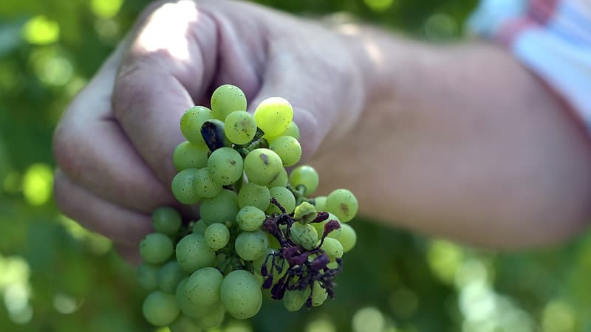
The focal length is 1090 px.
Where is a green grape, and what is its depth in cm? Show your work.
Pixel: (241, 294)
Edges: (234, 271), (247, 317)
Size in the image = sqrt((247 - 234)^2 + (317 - 271)^2) = 48 px
Physical size ≈ 1.3 cm
Distance = focal length * physical size / size in the image = 1090 * 1.3 / 48 = 29.5 cm
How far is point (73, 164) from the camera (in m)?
0.383
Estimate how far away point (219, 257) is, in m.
0.326
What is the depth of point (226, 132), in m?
0.315
